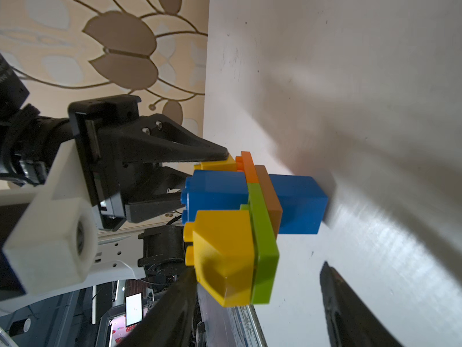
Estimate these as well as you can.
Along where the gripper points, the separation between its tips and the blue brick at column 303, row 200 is 1.9 in.
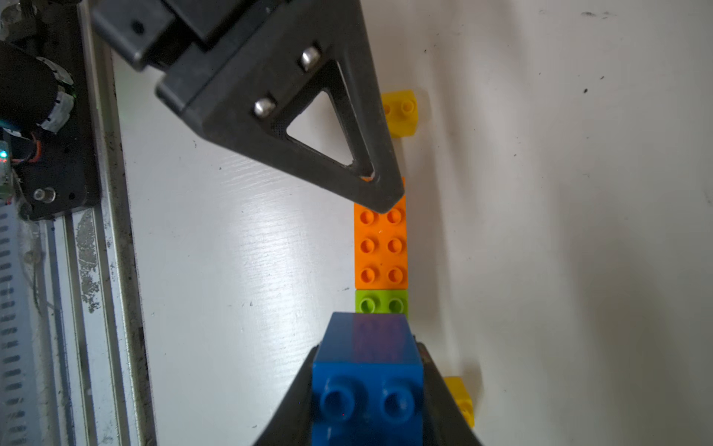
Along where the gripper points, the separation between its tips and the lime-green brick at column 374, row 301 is 1.8 in.
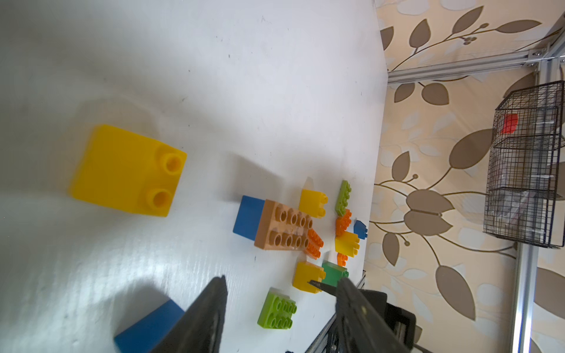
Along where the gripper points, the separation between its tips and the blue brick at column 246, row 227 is 2.8 in.
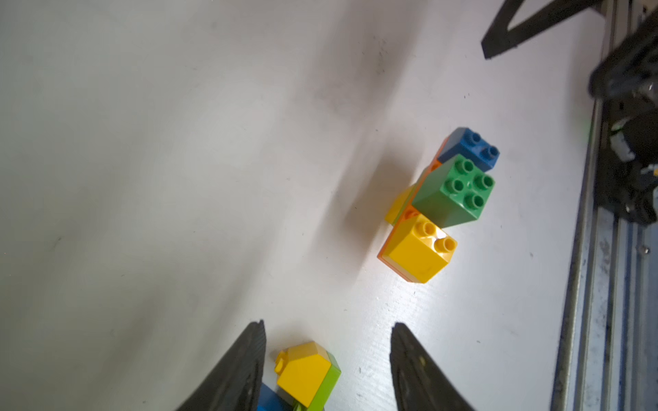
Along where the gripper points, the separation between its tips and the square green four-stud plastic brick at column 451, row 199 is 2.9 in.
